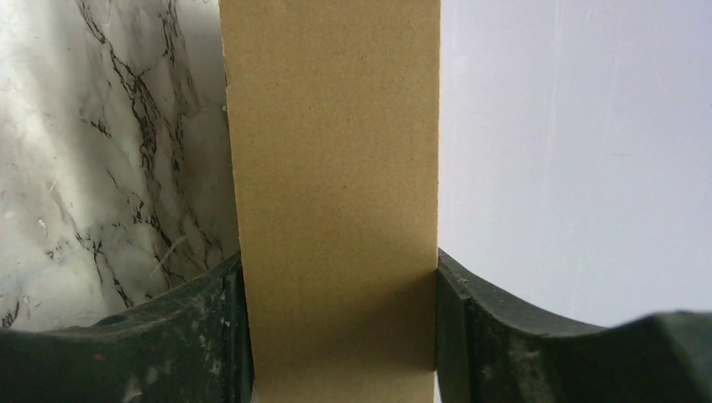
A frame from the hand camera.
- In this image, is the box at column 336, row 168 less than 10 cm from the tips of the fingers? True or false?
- True
